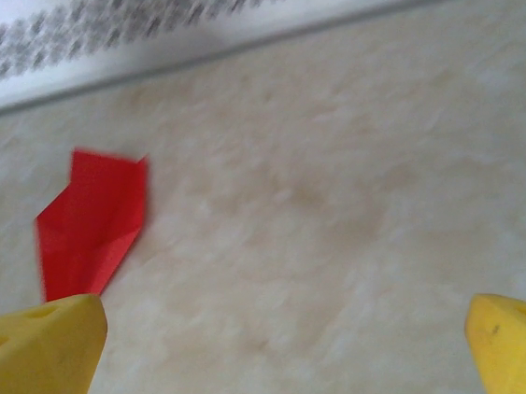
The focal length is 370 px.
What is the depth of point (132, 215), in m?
0.37
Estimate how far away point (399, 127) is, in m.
0.35
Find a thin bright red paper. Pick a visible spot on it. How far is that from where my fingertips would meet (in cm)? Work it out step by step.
Where the fingertips would meet: at (286, 313), depth ≈ 9.3 cm
Thin bright red paper: at (88, 229), depth ≈ 35.7 cm
Ahead = object depth - fingertip depth = 35.7 - 9.3 = 26.4 cm
Right of the fingertips ≈ -19.2 cm
Down from the fingertips ≈ 1.8 cm
Straight-line distance = √(ahead² + right² + down²) = √(26.4² + (-19.2)² + 1.8²) = 32.7 cm
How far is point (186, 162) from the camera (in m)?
0.40
